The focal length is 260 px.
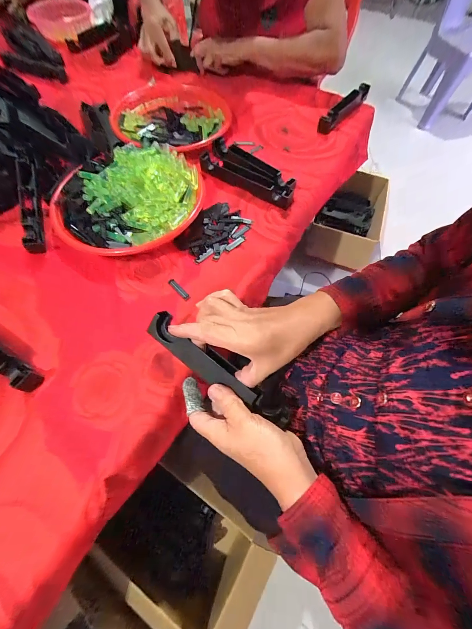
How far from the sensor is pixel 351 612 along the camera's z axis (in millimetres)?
208

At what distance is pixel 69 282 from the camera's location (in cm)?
41.5

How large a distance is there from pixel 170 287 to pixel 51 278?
0.190 meters

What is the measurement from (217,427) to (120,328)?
7.95 inches

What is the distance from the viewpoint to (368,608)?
0.667 ft

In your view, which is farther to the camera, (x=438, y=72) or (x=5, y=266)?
(x=438, y=72)

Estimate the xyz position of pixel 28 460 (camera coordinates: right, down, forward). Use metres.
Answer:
(-0.249, 0.175, 0.317)

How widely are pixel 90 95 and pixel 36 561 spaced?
88.5cm

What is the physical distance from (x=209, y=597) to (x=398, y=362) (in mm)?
611

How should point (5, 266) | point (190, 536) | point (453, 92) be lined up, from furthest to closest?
1. point (453, 92)
2. point (190, 536)
3. point (5, 266)

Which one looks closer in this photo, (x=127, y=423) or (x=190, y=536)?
(x=127, y=423)

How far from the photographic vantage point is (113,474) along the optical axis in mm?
310

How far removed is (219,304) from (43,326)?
0.275 meters

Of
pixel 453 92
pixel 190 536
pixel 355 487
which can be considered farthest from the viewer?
pixel 453 92

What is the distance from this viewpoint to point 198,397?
1.064 feet

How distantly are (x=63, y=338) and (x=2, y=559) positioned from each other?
24.5 cm

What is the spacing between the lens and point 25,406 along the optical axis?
332 millimetres

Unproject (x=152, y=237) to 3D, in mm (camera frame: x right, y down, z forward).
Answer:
(-129, -120, 409)

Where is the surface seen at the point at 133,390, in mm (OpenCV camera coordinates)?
(-134, 100, 345)

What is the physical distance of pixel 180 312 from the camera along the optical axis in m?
0.393

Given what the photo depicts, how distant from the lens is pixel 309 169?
53.6cm

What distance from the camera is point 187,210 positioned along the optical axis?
439 mm

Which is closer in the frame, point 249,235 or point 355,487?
point 355,487
